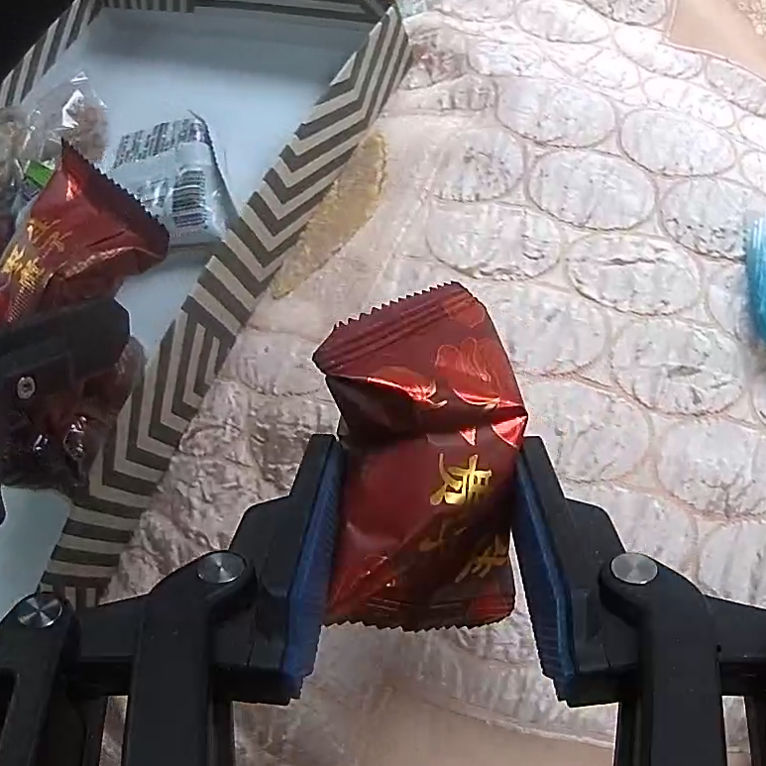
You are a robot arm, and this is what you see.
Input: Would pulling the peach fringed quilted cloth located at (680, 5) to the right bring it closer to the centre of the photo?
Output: no
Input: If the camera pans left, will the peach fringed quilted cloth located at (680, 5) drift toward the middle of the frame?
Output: no
